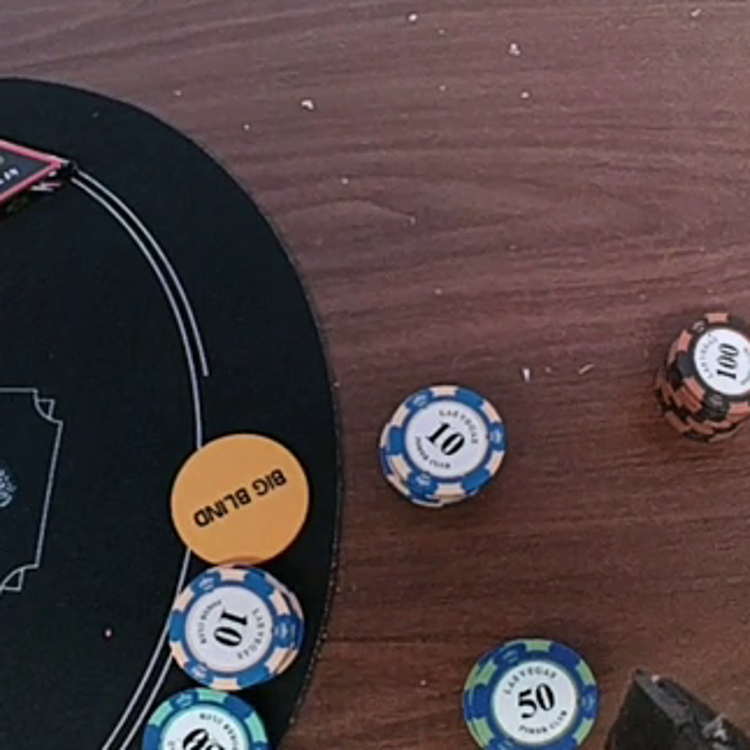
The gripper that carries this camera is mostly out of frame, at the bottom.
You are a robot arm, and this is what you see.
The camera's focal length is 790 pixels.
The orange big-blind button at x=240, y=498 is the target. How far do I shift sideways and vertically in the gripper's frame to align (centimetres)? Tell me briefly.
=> Go 1.8 cm left and 7.7 cm down.
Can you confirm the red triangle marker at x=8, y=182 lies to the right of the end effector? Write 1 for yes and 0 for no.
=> 0
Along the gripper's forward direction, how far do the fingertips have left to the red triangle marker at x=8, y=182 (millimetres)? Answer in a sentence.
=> Looking down the gripper's axis, the fingertips are behind the red triangle marker at x=8, y=182 by 291 mm.
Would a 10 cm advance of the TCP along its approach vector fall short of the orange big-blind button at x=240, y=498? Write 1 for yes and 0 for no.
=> 1
